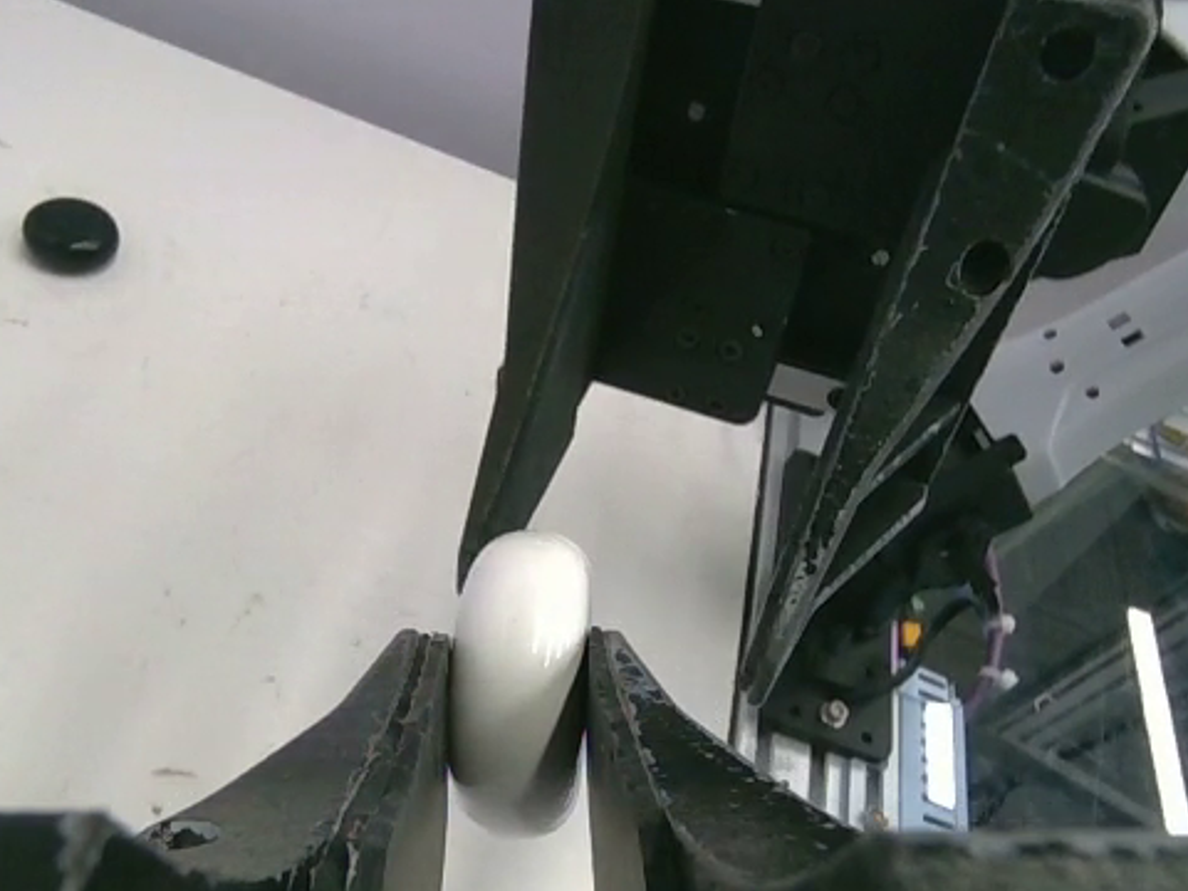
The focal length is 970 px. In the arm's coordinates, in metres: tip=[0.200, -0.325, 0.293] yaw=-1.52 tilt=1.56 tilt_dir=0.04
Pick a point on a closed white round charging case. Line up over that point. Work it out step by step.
Closed white round charging case: at (523, 674)
Going straight down, the gripper lands at: (518, 651)
Error right in the picture ~ -0.002 m
Error up in the picture ~ -0.010 m
Picture right, in the arm's axes = (cos(yaw), sin(yaw)) = (cos(-1.52), sin(-1.52)) = (0.051, -0.999)
Picture up, in the arm's axes = (-sin(yaw), cos(yaw)) = (0.999, 0.051)
Move = error right * picture right + error up * picture up = -0.002 * (0.051, -0.999) + (-0.010) * (0.999, 0.051) = (-0.010, 0.001) m
Goal = tip + move = (0.200, -0.325) + (-0.010, 0.001) = (0.190, -0.324) m
Distance to move = sqrt((-0.010)**2 + 0.001**2) = 0.010 m
Already lined up (within 0.02 m)? 0.010 < 0.02, so yes
